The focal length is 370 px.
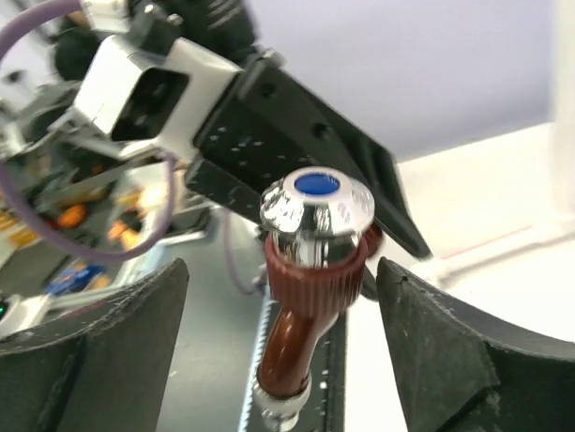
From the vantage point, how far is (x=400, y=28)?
636mm

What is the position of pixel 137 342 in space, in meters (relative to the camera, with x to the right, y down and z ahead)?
(-0.040, 0.034, 0.098)

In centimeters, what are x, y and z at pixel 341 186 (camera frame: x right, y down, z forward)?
(1.8, -1.0, 11.9)

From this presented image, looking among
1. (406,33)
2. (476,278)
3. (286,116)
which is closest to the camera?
(286,116)

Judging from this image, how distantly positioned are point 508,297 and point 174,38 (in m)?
0.489

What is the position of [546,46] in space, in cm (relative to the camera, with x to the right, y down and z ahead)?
(44.5, -29.1, 62.2)

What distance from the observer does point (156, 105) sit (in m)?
0.180

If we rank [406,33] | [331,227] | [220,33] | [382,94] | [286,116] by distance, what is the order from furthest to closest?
[382,94]
[406,33]
[220,33]
[286,116]
[331,227]

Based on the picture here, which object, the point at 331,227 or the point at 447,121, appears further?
the point at 447,121

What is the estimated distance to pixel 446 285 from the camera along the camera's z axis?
51.7cm

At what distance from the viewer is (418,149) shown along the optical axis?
80.7cm

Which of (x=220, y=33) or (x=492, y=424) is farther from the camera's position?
(x=220, y=33)

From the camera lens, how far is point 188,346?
2.221 feet

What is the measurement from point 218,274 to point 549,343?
2.415 feet

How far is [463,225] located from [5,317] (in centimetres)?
104.1

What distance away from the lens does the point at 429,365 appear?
3.76 inches

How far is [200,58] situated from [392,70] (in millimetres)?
596

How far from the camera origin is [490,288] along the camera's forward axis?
1.604 feet

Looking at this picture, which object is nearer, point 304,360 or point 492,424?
point 492,424

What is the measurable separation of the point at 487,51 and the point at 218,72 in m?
0.637

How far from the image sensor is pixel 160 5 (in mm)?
220

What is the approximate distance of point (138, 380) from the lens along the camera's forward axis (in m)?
0.099

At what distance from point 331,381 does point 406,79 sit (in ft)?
1.817
